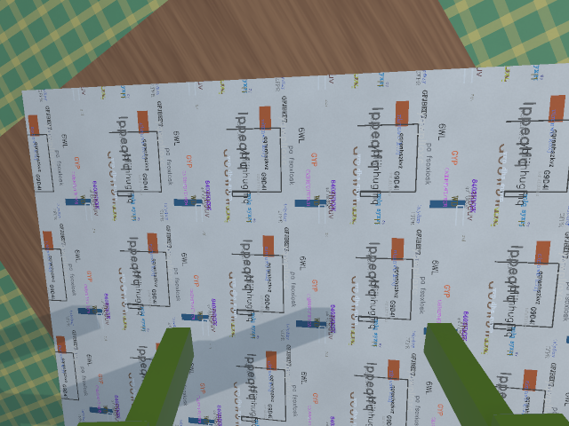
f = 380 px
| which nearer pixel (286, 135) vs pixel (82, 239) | Pixel (286, 135) |
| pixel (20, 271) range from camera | 226 mm |
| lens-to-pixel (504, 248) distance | 179 mm |
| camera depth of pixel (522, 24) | 163 mm |
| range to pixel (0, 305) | 233 mm |
